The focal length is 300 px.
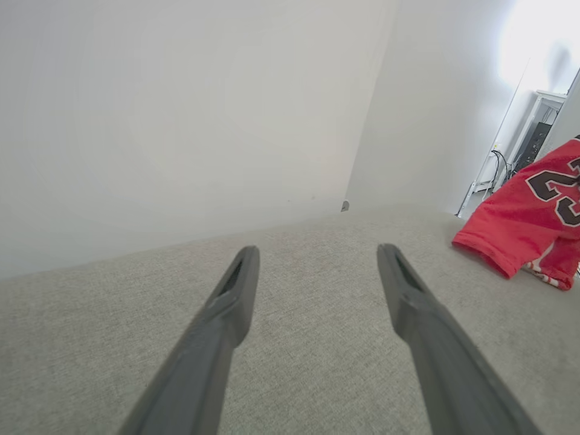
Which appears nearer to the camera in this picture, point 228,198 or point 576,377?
point 576,377

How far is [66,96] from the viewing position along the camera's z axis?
32.4cm

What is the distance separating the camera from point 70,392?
170 mm

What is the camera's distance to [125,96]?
0.36 metres

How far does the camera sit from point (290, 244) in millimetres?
340

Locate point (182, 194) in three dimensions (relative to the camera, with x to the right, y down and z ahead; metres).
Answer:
(-0.158, -0.035, 0.459)

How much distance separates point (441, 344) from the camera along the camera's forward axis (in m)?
0.06

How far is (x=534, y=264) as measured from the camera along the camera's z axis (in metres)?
0.37

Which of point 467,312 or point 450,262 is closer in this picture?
point 467,312

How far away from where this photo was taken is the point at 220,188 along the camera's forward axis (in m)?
0.49

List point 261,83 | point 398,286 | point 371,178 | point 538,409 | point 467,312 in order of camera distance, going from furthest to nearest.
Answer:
point 371,178 > point 261,83 > point 467,312 > point 538,409 > point 398,286

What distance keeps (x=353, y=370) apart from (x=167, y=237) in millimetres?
363

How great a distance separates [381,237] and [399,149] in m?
0.57

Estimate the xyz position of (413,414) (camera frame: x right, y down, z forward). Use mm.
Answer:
(75, 121, 177)

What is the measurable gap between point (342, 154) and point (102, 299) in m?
0.53

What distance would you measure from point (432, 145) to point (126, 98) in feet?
3.06

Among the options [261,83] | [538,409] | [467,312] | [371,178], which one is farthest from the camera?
[371,178]

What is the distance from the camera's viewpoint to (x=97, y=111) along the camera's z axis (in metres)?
0.35

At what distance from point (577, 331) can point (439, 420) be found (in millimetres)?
347

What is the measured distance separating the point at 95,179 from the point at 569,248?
24.26 inches

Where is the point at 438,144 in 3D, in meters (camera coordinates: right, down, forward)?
(0.525, -0.260, 1.006)

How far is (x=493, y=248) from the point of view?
0.35m
